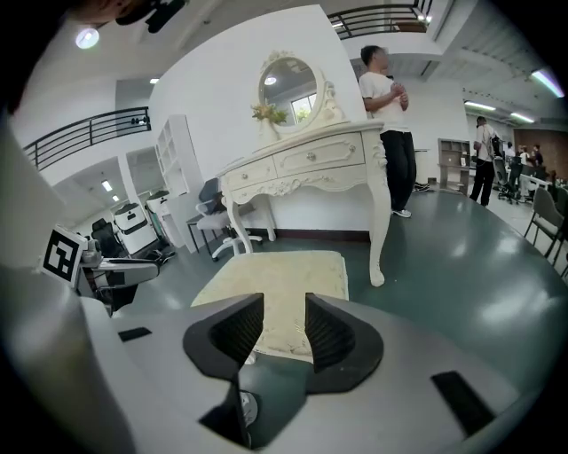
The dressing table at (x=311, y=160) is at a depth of 19.8 in.
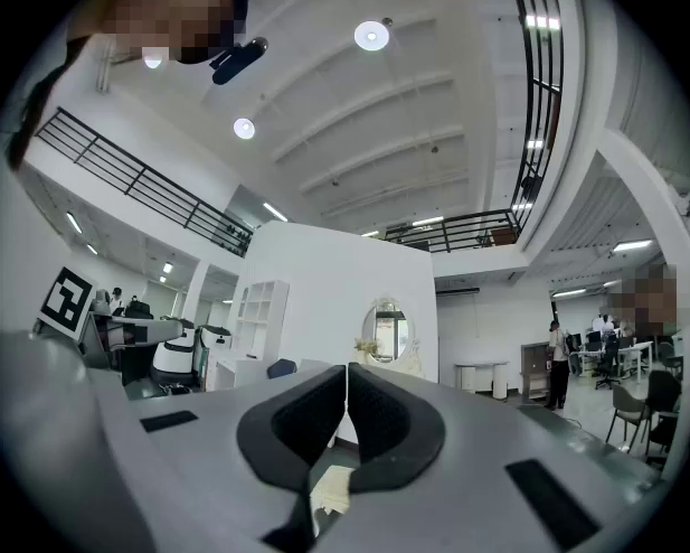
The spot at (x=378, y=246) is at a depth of 75.0 in.
